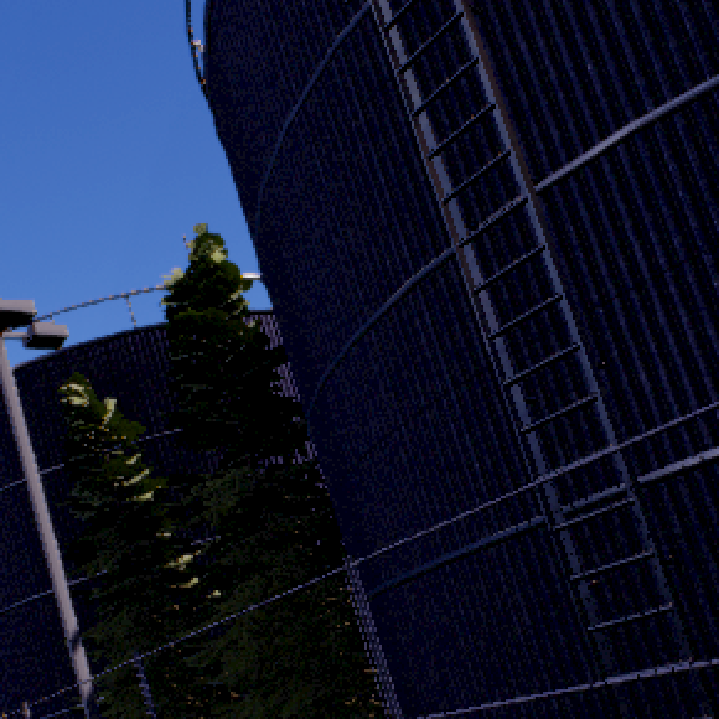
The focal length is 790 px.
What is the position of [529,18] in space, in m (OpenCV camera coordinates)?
(1.75, -3.30, 8.41)

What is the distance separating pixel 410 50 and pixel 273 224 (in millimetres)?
3896

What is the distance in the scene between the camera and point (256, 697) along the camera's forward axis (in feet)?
53.3

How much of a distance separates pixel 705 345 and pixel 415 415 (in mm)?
3683

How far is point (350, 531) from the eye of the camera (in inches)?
477

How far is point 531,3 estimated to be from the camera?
841 cm

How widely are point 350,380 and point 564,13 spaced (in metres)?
4.98

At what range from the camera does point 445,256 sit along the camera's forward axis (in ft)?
29.5

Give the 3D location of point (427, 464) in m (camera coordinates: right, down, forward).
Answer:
(0.84, 1.29, 9.40)

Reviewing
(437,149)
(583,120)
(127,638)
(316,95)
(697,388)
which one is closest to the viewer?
(697,388)

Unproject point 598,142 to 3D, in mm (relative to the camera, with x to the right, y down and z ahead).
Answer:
(2323, -2015, 7788)

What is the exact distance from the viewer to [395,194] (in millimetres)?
9653

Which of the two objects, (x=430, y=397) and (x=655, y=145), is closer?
(x=655, y=145)

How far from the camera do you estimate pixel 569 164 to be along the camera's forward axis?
7.95 metres

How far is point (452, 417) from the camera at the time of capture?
8.96 metres

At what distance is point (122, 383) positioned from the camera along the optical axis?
22801mm

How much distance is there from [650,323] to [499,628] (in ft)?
12.3

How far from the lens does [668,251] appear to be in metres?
7.22

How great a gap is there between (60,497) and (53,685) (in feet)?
16.3

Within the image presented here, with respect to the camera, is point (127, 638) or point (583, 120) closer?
point (583, 120)

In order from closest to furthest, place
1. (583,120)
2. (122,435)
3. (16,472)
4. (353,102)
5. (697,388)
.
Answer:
(697,388) → (583,120) → (353,102) → (122,435) → (16,472)

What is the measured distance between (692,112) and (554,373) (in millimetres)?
2637
